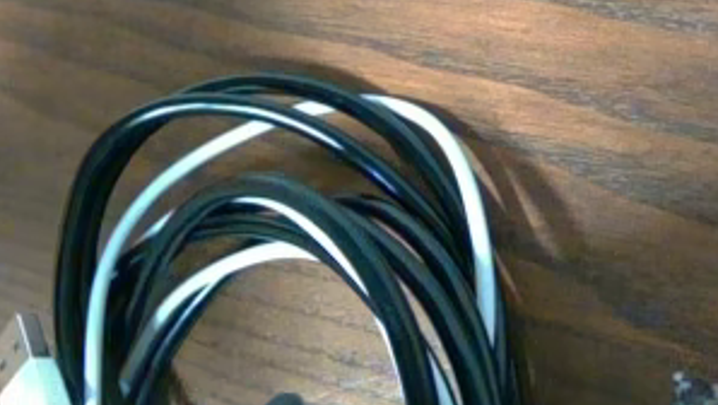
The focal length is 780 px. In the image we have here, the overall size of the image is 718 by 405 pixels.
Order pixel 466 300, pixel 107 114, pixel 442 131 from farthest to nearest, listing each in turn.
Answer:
pixel 107 114, pixel 442 131, pixel 466 300

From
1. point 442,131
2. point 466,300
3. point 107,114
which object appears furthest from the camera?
point 107,114

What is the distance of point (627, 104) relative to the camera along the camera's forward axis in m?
0.14

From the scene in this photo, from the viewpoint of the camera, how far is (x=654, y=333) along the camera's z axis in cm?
12.5

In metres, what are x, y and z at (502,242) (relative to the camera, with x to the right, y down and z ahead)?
(0.027, 0.007, 0.141)

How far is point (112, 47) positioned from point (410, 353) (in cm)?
12.5

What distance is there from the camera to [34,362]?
15.9cm

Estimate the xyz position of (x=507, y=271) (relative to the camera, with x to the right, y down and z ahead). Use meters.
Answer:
(0.027, 0.012, 0.140)

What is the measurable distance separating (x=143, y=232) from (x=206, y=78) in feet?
0.12

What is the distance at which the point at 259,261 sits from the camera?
16.5cm

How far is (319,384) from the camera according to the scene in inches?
6.06

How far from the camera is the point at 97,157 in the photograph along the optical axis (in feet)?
0.53

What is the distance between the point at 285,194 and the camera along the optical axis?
5.19 inches

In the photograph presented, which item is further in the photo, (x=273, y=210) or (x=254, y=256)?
(x=254, y=256)

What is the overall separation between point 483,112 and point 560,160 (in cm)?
1.9

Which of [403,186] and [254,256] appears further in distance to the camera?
[254,256]

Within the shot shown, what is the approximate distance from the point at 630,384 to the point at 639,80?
2.10 inches

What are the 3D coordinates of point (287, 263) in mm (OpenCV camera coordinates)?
(-14, 12, 163)

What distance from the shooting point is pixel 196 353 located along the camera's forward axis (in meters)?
0.17

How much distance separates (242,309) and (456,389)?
63 millimetres

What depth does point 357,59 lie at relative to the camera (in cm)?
16.5

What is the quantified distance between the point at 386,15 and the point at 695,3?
0.06 metres

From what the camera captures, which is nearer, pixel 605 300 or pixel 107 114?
pixel 605 300
